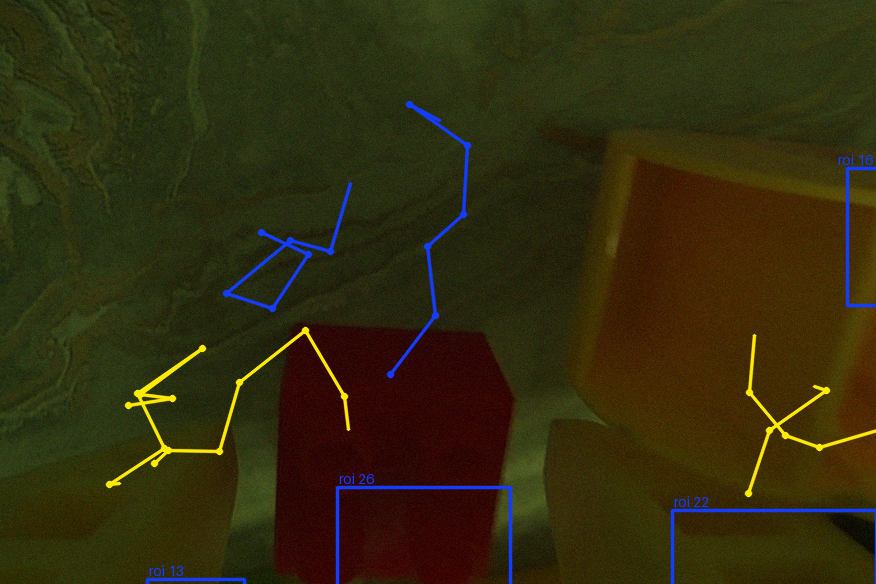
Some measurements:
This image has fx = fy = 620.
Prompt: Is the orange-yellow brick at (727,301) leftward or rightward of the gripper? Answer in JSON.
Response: {"estimate": "right"}

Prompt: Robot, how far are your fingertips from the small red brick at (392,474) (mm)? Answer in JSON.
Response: {"estimate_mm": 9}

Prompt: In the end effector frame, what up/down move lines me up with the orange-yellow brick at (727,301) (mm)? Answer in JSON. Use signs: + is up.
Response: {"up_mm": 37}

